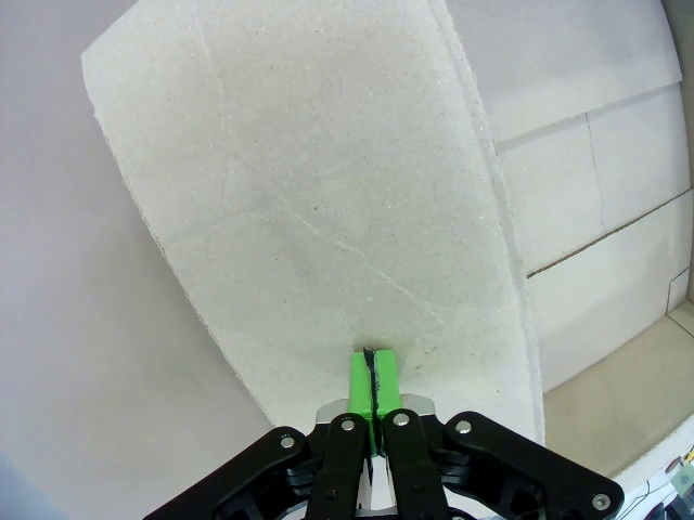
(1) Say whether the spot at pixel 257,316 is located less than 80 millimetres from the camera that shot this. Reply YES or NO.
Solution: NO
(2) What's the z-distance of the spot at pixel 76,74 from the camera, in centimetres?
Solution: 16 centimetres
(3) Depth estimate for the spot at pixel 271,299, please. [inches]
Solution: 6 inches
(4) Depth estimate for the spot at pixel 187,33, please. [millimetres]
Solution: 103 millimetres
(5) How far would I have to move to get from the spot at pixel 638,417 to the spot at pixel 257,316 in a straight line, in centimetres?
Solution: 30 centimetres
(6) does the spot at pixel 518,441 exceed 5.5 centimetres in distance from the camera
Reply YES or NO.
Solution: YES
